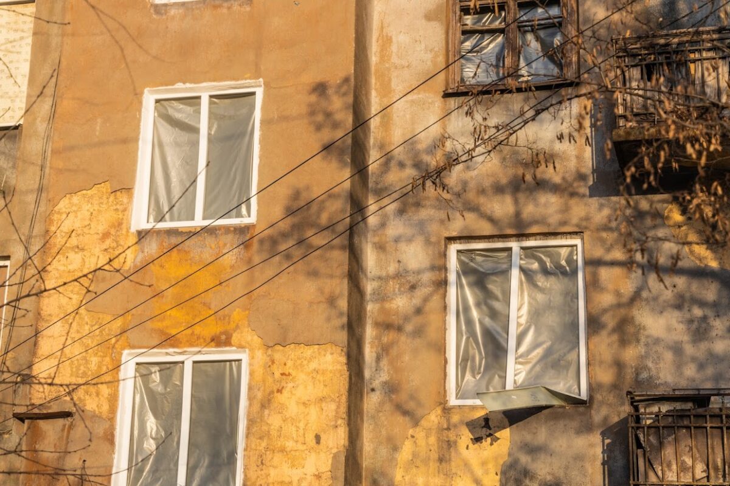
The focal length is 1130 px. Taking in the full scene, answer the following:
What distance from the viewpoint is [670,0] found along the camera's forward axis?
1150 centimetres

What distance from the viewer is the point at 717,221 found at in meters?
9.50

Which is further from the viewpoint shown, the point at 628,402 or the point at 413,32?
the point at 413,32

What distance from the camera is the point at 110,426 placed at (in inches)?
423

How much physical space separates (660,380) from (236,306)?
4.02m

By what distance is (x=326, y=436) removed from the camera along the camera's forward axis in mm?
10195

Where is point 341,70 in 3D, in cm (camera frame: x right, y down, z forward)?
(-23, -173, 1133)

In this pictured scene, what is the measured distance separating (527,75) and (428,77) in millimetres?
1421

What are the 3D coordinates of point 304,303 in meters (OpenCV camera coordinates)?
(-0.57, 0.57, 10.66)

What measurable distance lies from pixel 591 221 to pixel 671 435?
228cm

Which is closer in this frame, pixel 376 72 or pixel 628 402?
pixel 628 402

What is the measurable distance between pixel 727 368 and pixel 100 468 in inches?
231

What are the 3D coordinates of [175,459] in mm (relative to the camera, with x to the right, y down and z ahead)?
(-1783, 2038, 10633)

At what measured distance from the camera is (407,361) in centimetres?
1091

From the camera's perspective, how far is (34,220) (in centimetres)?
1189

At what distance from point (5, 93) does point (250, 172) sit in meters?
3.35

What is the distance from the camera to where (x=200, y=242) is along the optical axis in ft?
36.6

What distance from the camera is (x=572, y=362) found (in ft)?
34.8

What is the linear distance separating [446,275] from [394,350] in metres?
0.90

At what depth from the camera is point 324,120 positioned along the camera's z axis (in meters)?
11.2
